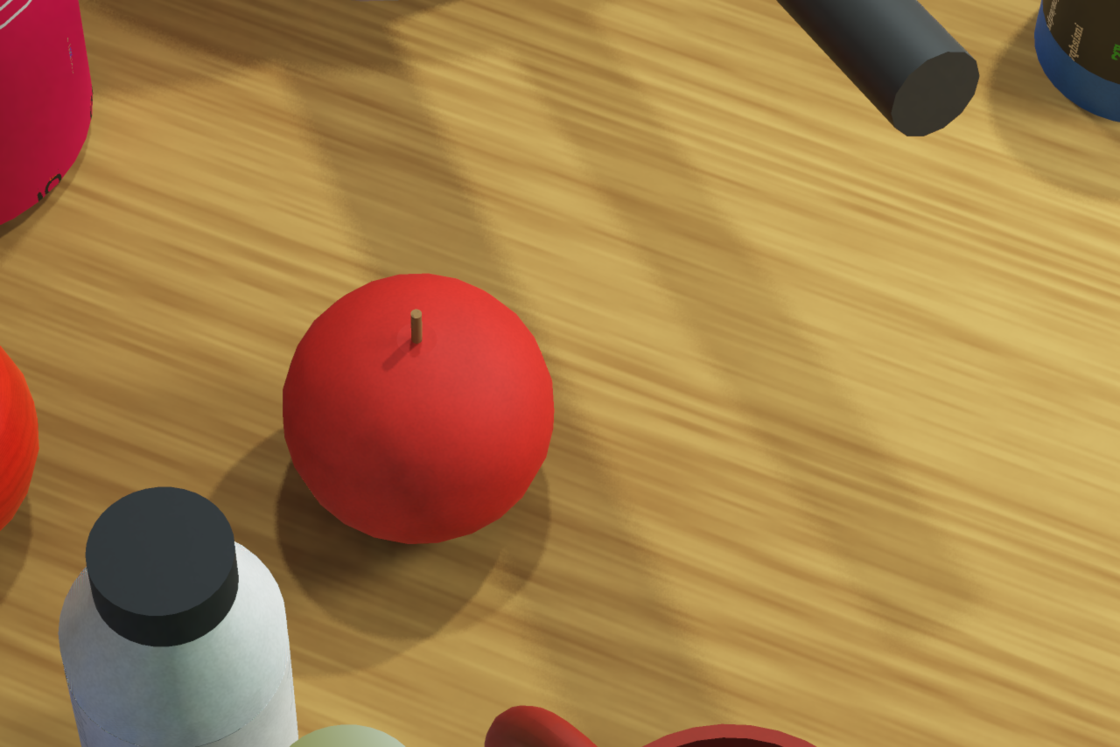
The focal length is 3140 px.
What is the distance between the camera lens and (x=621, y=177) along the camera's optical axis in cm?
81.4

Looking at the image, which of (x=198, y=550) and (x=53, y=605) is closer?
(x=198, y=550)

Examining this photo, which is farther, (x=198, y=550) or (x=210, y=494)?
(x=210, y=494)

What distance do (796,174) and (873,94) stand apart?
15.6cm

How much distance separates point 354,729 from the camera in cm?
58.4

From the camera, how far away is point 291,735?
690mm

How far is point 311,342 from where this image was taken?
72.5 cm

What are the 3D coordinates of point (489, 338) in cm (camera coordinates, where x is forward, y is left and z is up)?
(71.9, 1.6, 0.8)

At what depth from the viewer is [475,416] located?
0.711 m

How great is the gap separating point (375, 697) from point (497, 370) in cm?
8.2

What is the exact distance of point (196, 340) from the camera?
783mm

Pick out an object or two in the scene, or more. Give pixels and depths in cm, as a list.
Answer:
- bottle [175, 631]: 63.0 cm

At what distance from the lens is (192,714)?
2.115 ft

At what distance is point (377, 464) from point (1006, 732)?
0.159m

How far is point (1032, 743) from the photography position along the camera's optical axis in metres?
0.727

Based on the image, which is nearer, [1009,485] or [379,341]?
[379,341]

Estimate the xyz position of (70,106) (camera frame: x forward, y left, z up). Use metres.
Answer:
(0.790, 0.123, 0.067)

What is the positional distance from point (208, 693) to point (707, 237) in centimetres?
21.9
